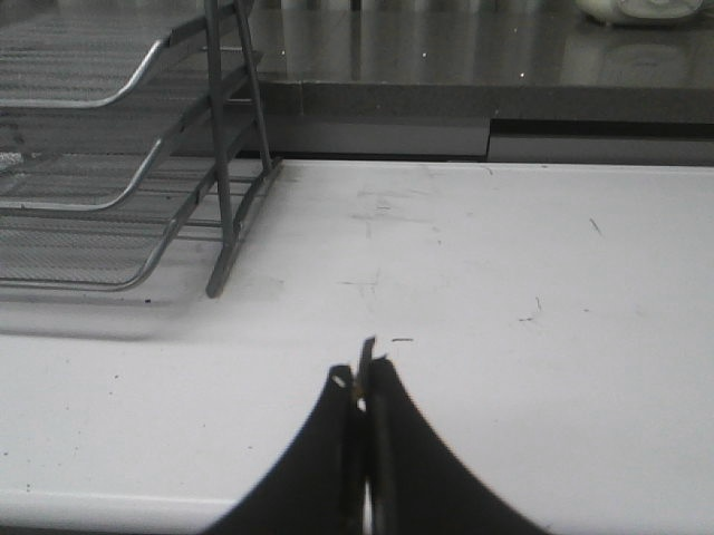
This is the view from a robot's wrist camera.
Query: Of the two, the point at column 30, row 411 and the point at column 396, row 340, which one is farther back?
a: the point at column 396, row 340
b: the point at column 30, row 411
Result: a
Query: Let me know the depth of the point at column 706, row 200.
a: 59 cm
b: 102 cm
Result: a
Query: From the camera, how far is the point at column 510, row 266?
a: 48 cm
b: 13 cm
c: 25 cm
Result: a
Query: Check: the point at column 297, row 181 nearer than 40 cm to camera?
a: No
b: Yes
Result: a
